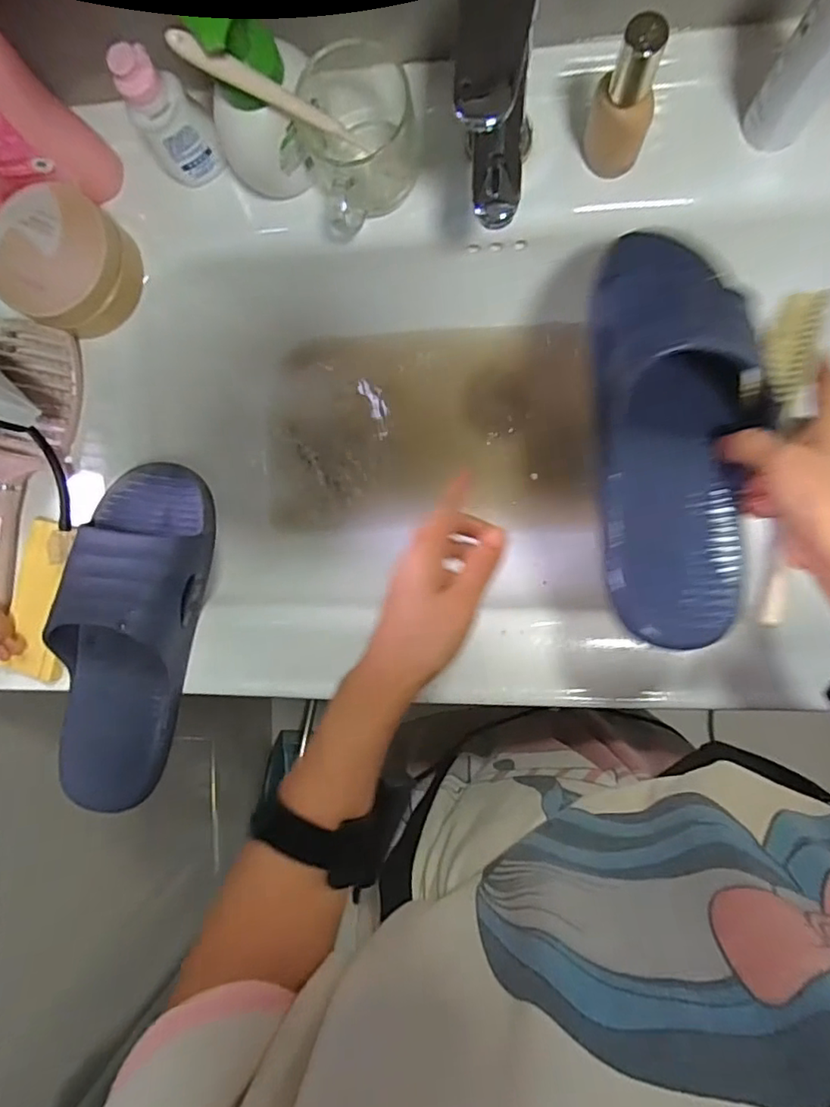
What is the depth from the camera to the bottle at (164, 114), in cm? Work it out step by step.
Opposite edges: (117, 42), (209, 182)
Real span across the line of sight: about 12.5 cm
Span in the image = sqrt((209 - 117)^2 + (182 - 42)^2) = 168 px
Focal length: about 570 px
Distance from the camera = focal length * real span / span in the image = 570 * 12.5 / 168 = 42.4 cm
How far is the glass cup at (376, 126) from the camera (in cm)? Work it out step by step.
Opposite edges: (338, 42), (374, 219)
Real span across the line of sight: about 13.4 cm
Span in the image = sqrt((374 - 338)^2 + (219 - 42)^2) = 181 px
Distance from the camera = focal length * real span / span in the image = 570 * 13.4 / 181 = 42.2 cm
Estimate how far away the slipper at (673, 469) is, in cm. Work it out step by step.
Opposite edges: (670, 236), (693, 651)
Real span across the line of sight: about 26.1 cm
Span in the image = sqrt((693 - 670)^2 + (651 - 236)^2) = 416 px
Distance from the camera = focal length * real span / span in the image = 570 * 26.1 / 416 = 35.8 cm
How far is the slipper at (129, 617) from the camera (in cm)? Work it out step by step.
Opposite edges: (160, 463), (80, 807)
Real span across the line of sight: about 27.8 cm
Span in the image = sqrt((160 - 80)^2 + (807 - 463)^2) = 353 px
Distance from the camera = focal length * real span / span in the image = 570 * 27.8 / 353 = 44.9 cm
